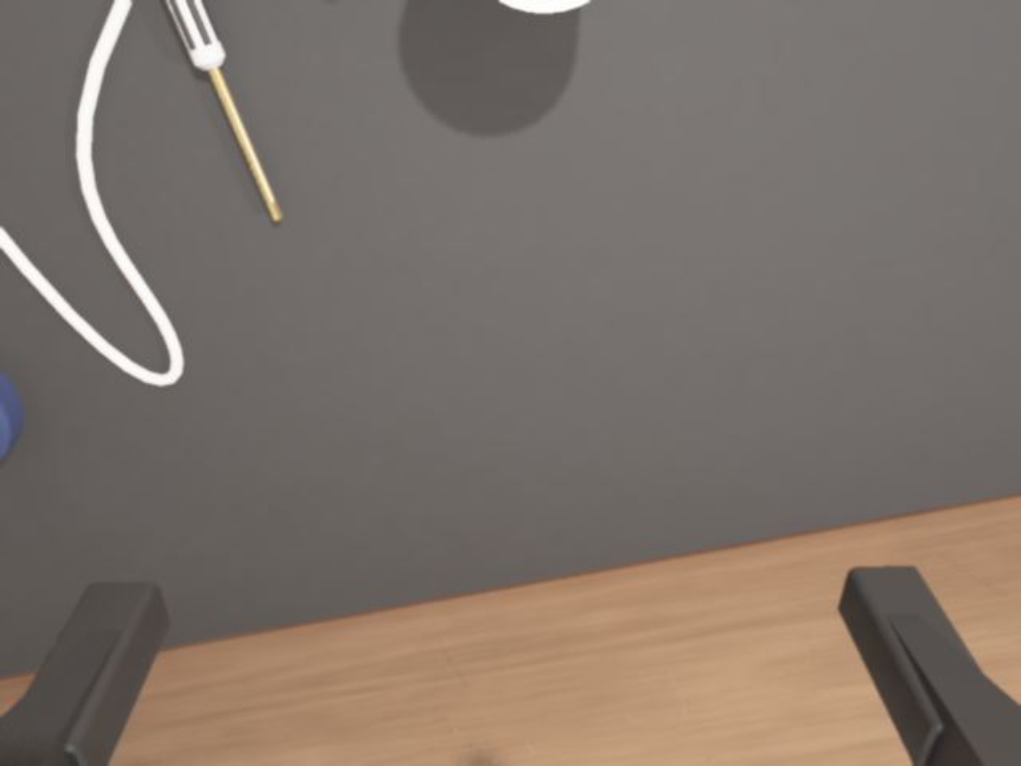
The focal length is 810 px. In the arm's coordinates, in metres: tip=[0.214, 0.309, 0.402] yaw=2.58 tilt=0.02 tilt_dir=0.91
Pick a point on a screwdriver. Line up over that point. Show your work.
Screwdriver: pixel (209, 59)
Going straight down, the gripper lands at: (497, 79)
Error right in the image ≈ -0.135 m
Error up in the image ≈ 0.012 m
Image right, in the arm's axes = (cos(yaw), sin(yaw)) = (cos(2.58), sin(2.58)) = (-0.846, 0.533)
Image up, in the arm's axes = (-sin(yaw), cos(yaw)) = (-0.533, -0.846)
Move = error right · image right + error up · image up = -0.135 · (-0.846, 0.533) + 0.012 · (-0.533, -0.846) = (0.108, -0.082) m
New position = tip + move = (0.214, 0.309) + (0.108, -0.082) = (0.322, 0.227) m
Length of the move = √(0.108² + (-0.082)²) = 0.136 m
Lined up to begin with (within 0.02 m)? 0.136 ≥ 0.02, so no
